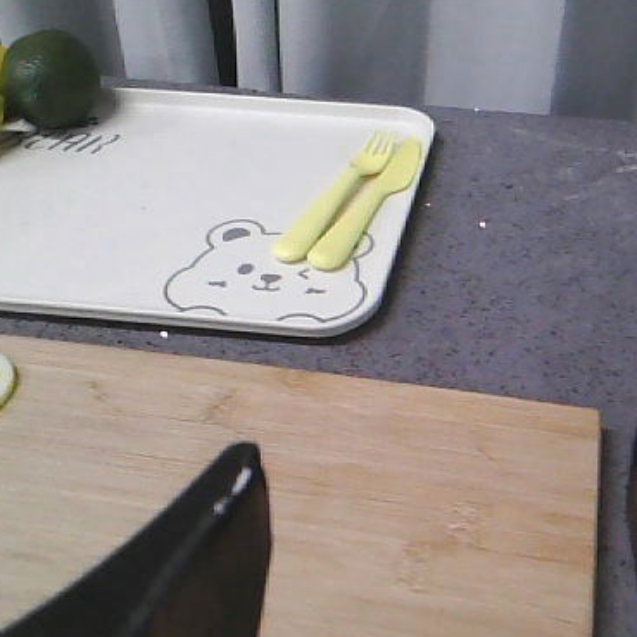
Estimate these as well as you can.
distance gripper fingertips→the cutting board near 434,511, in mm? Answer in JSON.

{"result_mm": 238}

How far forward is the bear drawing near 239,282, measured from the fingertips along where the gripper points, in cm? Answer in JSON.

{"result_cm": 35.6}

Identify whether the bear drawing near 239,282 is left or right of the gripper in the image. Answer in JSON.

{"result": "left"}

